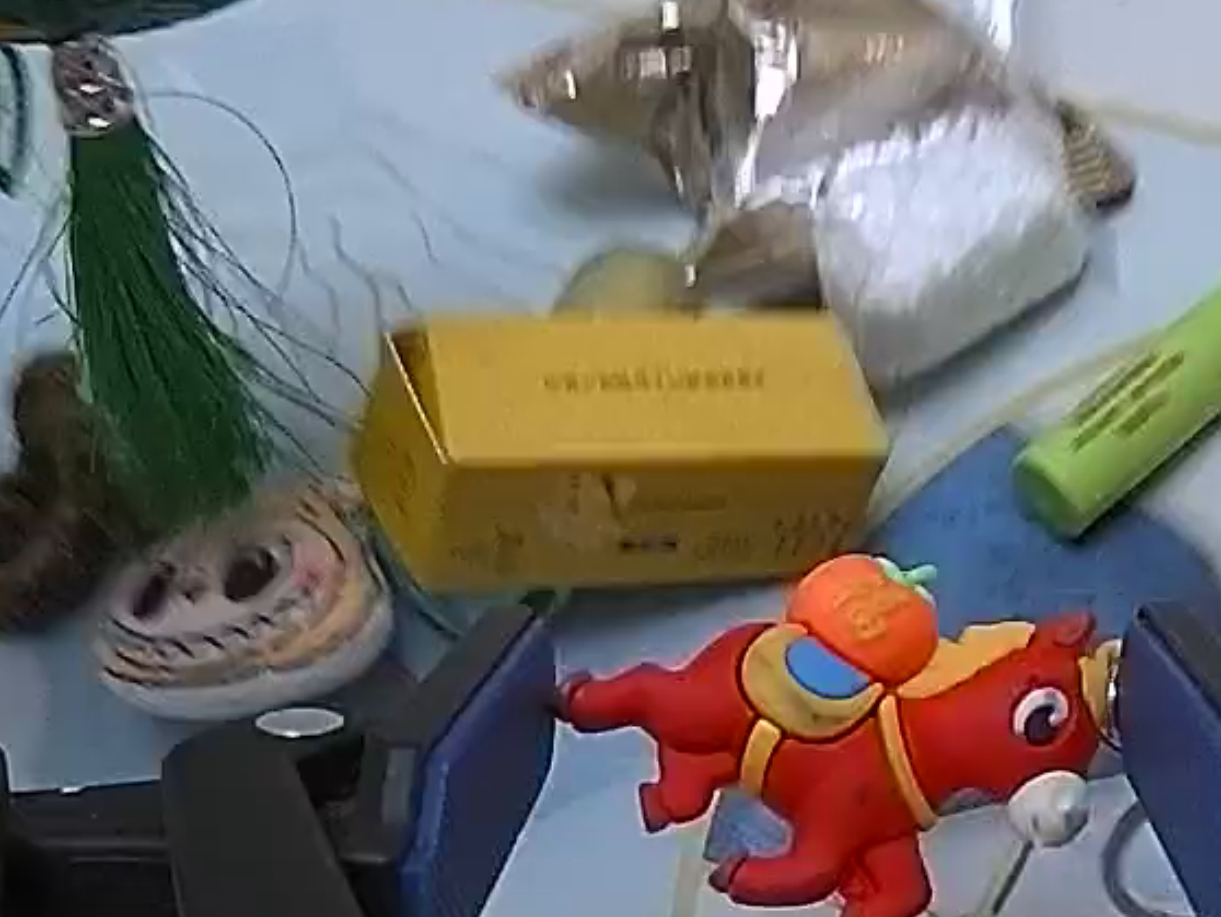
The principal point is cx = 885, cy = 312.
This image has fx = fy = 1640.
xyz of the red horse toy relative to the camera, in millimeters, axes x right, y down, z forward. Answer: (1, 43, 141)
What is the position of the green tube expressed in the camera frame? Axes: x right, y down, z forward. Answer in millimeters. Answer: (59, 23, 271)
